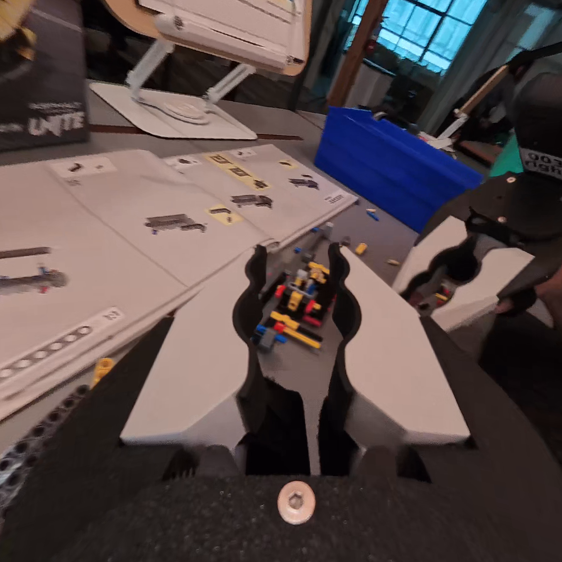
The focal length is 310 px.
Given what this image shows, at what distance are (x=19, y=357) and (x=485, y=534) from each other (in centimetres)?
22.0

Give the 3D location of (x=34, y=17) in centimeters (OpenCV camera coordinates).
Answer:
(-20.2, -21.7, 27.6)

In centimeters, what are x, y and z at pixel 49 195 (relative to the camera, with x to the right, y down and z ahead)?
(-19.0, -7.0, 27.3)

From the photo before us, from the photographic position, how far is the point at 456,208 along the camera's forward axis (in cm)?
25.2

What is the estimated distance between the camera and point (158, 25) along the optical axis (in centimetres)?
35.7

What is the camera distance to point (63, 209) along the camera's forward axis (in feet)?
0.881

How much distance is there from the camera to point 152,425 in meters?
0.066

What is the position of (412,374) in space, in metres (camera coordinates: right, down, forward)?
(0.033, 0.023, 0.074)

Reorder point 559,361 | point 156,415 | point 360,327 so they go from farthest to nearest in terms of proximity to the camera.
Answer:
point 559,361 > point 360,327 > point 156,415

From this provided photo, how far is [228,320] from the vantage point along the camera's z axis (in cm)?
9.4

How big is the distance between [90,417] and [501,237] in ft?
0.911

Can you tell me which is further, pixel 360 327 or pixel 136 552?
pixel 360 327

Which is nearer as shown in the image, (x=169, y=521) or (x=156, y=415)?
(x=169, y=521)

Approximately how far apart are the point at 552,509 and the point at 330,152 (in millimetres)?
586

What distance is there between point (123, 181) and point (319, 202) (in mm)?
262

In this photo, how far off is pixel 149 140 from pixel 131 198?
0.170 meters

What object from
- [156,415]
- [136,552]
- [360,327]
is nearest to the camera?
[136,552]

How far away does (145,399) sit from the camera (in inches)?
2.82

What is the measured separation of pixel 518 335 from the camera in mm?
353

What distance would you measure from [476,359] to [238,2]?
20.83 inches

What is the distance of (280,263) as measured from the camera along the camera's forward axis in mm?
319

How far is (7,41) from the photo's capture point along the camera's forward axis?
0.269 metres
